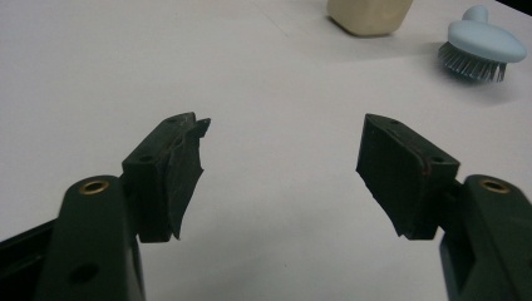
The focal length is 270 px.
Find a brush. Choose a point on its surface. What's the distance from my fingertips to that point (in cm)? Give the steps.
Where the fingertips would meet: pixel (278, 138), depth ≈ 10.8 cm
Brush: pixel (482, 47), depth ≈ 26.3 cm
Ahead = object depth − fingertip depth = 26.3 − 10.8 = 15.5 cm
Right of the fingertips ≈ 20.6 cm
Down from the fingertips ≈ -9.7 cm
Total distance = √(ahead² + right² + down²) = √(15.5² + 20.6² + (-9.7)²) = 27.5 cm
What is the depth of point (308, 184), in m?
0.17
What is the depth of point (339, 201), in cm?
16.5
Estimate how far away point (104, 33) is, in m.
0.26
